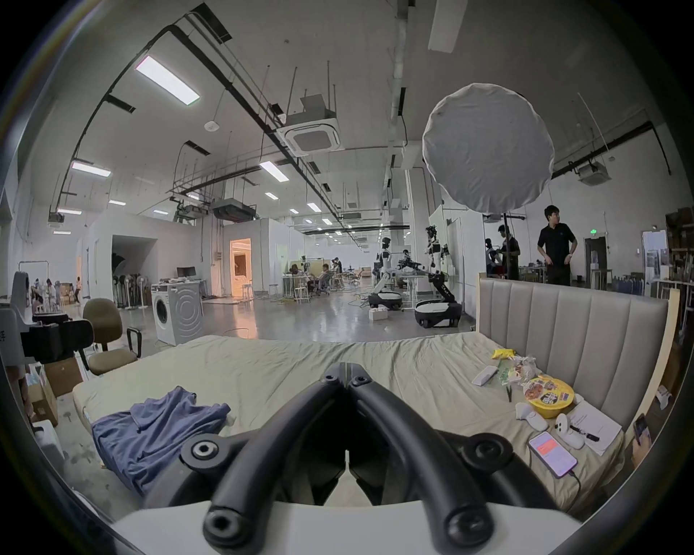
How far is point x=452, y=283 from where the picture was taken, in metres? The depth is 3.848 metres.
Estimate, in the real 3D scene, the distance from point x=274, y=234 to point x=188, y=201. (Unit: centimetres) Best guess: 362.7 centimetres.
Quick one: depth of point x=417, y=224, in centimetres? Estimated at 601.2 centimetres.
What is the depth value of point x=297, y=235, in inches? Estimated at 325.9 inches.
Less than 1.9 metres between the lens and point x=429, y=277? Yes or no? no
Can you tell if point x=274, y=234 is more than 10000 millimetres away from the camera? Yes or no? no
